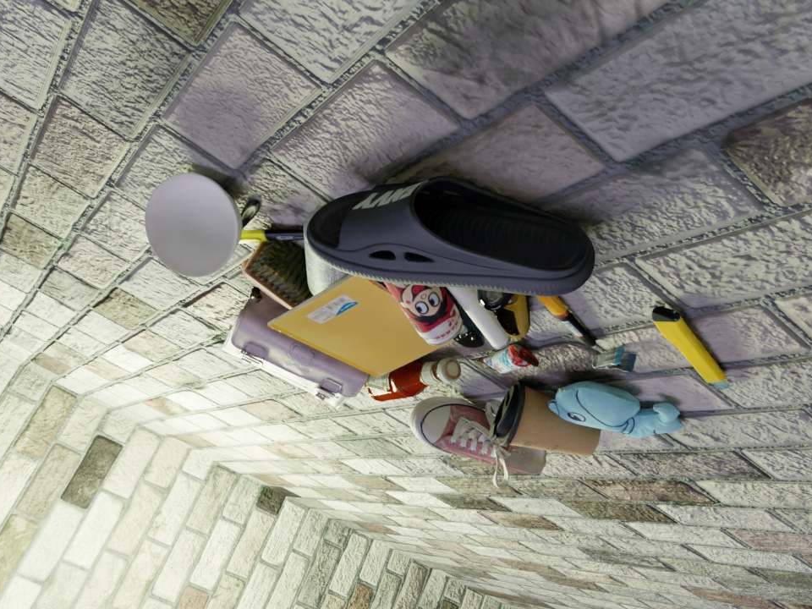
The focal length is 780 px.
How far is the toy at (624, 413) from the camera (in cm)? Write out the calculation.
Edges: (554, 396), (683, 426)
True size across the line of sight ~ 16.9 cm
Size in pixels = sqrt((683 - 554)**2 + (426 - 396)**2) = 132 px
Distance from the camera = focal length * true size / size in pixels = 780 * 16.9 / 132 = 99.9 cm
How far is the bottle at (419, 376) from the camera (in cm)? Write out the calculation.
Edges: (368, 394), (459, 362)
True size across the line of sight ~ 14.2 cm
Size in pixels = sqrt((459 - 368)**2 + (394 - 362)**2) = 96 px
Distance from the camera = focal length * true size / size in pixels = 780 * 14.2 / 96 = 115.4 cm
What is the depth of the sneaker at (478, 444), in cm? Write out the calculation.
Edges: (419, 401), (538, 475)
True size across the line of sight ~ 21.7 cm
Size in pixels = sqrt((538 - 419)**2 + (475 - 401)**2) = 140 px
Distance from the camera = focal length * true size / size in pixels = 780 * 21.7 / 140 = 120.9 cm
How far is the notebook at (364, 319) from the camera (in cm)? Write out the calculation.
Edges: (268, 324), (439, 346)
True size across the line of sight ~ 21.4 cm
Size in pixels = sqrt((439 - 268)**2 + (346 - 324)**2) = 172 px
Distance from the camera = focal length * true size / size in pixels = 780 * 21.4 / 172 = 97.0 cm
